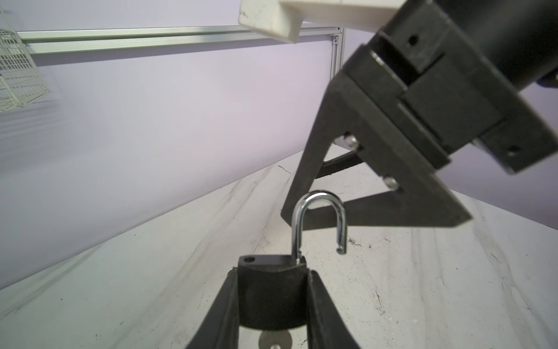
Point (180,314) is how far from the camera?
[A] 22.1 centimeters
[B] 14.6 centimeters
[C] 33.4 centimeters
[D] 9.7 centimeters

[C]

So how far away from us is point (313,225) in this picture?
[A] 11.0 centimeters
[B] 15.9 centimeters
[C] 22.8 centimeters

[A]

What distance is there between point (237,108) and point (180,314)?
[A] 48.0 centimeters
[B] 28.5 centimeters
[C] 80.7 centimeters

[A]

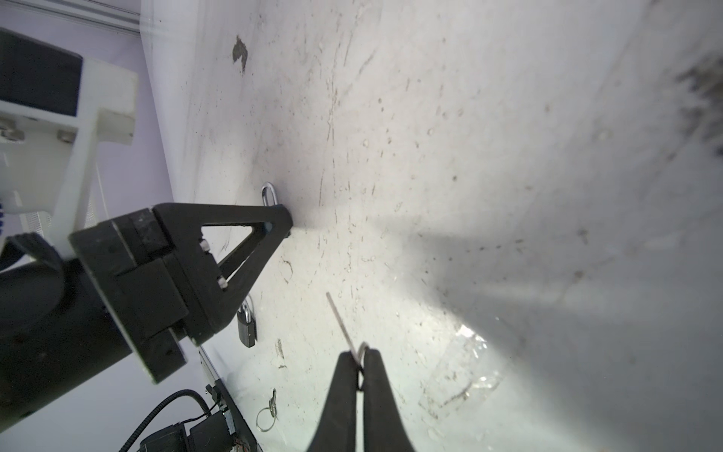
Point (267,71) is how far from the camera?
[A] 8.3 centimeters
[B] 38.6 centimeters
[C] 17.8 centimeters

[C]

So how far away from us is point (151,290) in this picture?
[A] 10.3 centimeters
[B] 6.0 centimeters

[A]

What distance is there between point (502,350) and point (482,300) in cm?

1.7 centimeters

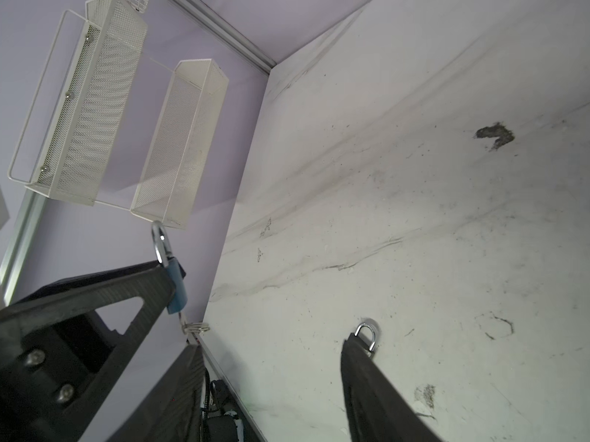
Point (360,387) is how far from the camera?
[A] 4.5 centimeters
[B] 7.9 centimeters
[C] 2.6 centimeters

[B]

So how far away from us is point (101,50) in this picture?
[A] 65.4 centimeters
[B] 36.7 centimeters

[B]

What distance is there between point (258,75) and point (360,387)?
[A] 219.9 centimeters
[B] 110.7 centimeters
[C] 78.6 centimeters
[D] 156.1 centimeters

[C]

